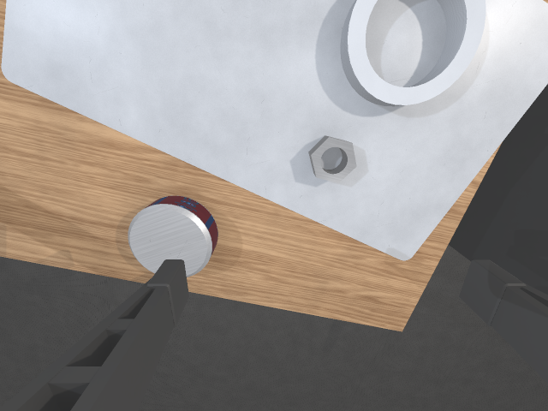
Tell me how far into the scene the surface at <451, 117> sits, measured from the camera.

230 millimeters.

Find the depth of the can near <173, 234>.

239 millimeters.

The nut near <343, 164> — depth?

234 millimeters.

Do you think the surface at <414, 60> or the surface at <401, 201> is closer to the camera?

The surface at <414, 60>.

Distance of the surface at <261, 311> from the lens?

1164 millimeters.

